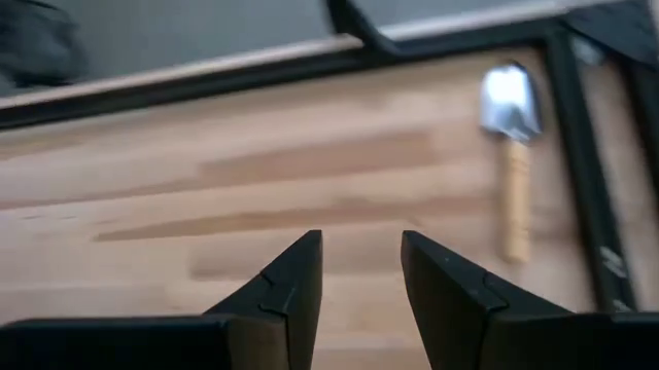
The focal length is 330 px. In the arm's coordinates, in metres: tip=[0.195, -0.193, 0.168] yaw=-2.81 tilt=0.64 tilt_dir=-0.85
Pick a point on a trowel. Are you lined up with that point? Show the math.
Trowel: pixel (517, 196)
Spot straight below the gripper: (408, 254)
Gap right in the picture ~ 0.086 m
Gap up in the picture ~ 0.043 m
Picture right, in the arm's axes = (cos(yaw), sin(yaw)) = (cos(-2.81), sin(-2.81)) = (-0.946, -0.326)
Picture up, in the arm's axes = (-sin(yaw), cos(yaw)) = (0.326, -0.946)
Move = gap right * picture right + gap up * picture up = 0.086 * (-0.946, -0.326) + 0.043 * (0.326, -0.946) = (-0.067, -0.069) m
Target = tip + move = (0.195, -0.193) + (-0.067, -0.069) = (0.128, -0.262) m
Distance to move = sqrt((-0.067)**2 + (-0.069)**2) = 0.096 m
Lined up (within 0.02 m)? 0.096 >= 0.02, so no
